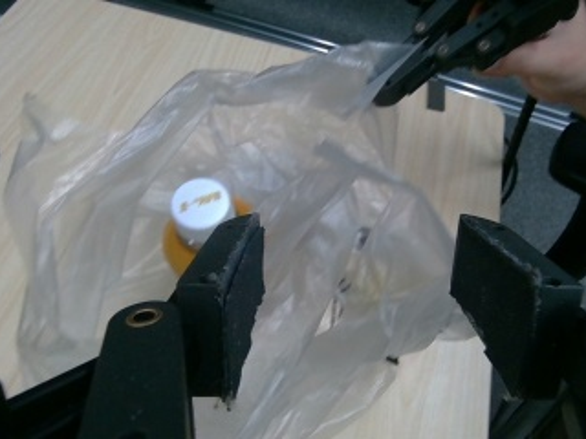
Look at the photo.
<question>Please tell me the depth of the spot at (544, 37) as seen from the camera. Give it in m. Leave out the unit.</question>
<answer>0.240</answer>
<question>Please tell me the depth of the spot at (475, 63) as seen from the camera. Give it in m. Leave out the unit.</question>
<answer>0.228</answer>
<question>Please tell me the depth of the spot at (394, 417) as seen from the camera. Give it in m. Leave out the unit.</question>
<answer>0.313</answer>
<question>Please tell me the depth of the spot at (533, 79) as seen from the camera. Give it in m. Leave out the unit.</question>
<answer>0.260</answer>
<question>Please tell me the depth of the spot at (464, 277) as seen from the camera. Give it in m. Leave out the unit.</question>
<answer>0.096</answer>
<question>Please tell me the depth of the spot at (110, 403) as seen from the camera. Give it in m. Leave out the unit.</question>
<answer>0.053</answer>
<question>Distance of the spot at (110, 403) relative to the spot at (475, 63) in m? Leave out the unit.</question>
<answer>0.248</answer>
